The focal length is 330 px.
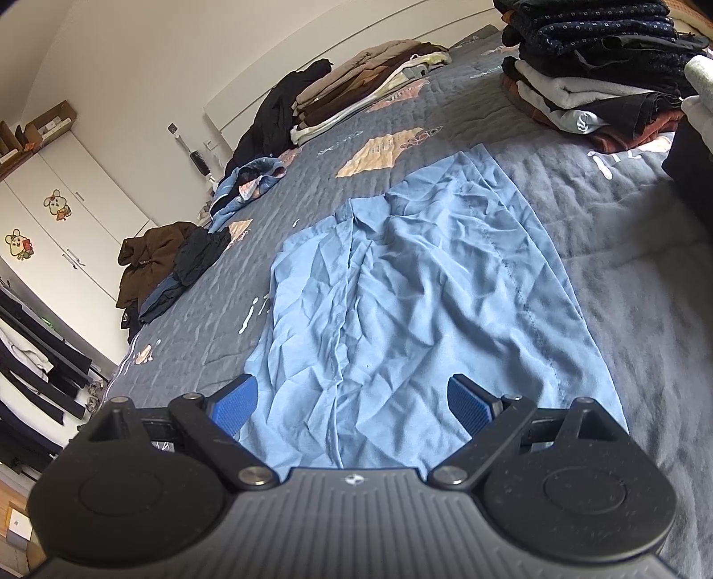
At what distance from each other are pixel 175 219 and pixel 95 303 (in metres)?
0.92

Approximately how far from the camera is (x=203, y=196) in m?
2.12

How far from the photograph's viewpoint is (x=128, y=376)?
0.73 m

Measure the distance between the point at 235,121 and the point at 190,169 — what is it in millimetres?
574

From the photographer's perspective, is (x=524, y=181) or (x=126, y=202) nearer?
(x=524, y=181)

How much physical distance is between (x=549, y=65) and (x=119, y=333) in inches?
98.79

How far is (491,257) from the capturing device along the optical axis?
29.7 centimetres

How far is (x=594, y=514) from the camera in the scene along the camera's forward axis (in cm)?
3.7

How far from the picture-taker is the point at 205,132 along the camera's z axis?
176.6 centimetres

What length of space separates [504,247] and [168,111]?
2255 mm

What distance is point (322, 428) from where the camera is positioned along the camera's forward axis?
28.5 cm

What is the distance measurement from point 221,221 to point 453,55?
1163 mm

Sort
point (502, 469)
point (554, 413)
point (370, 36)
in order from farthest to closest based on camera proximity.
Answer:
1. point (370, 36)
2. point (554, 413)
3. point (502, 469)

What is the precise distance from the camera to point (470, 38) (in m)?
1.09

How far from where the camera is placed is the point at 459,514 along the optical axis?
46mm

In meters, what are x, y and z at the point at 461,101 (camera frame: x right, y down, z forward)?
(0.256, -0.469, 0.655)

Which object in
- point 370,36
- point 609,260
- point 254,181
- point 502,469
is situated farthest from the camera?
point 370,36

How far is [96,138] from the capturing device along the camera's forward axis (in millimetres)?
1765

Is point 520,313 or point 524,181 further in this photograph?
point 524,181

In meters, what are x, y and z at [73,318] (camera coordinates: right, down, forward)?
(-1.814, 0.118, 1.587)

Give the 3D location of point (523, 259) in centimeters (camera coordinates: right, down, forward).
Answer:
(15.6, -3.7, 27.4)

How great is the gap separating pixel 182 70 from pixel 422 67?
4.738ft

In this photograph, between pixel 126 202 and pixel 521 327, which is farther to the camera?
pixel 126 202
